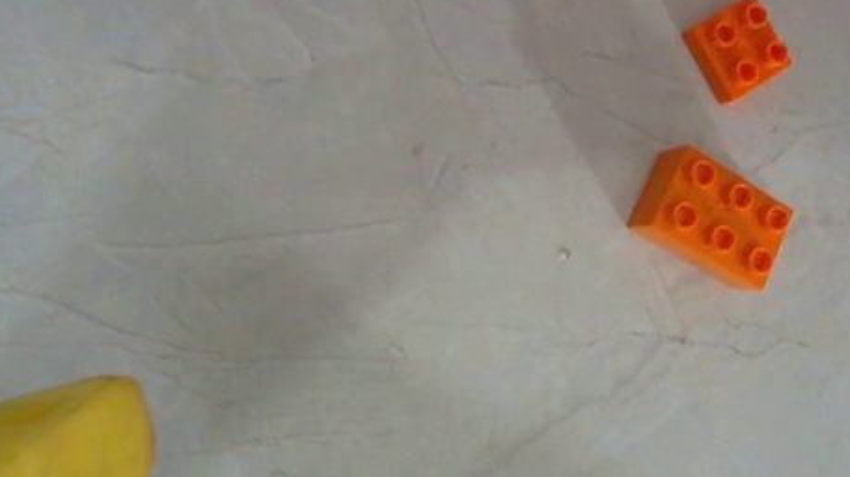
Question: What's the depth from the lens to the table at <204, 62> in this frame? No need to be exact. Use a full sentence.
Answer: From the viewpoint of this photo, the table at <204, 62> is 23 cm away.

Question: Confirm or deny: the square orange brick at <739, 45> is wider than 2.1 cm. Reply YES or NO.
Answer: YES

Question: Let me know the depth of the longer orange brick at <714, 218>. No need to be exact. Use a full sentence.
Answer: The longer orange brick at <714, 218> is at a depth of 25 cm.

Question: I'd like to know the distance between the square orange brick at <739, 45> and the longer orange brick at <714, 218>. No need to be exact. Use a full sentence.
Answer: Between the square orange brick at <739, 45> and the longer orange brick at <714, 218>, the distance is 7 cm.

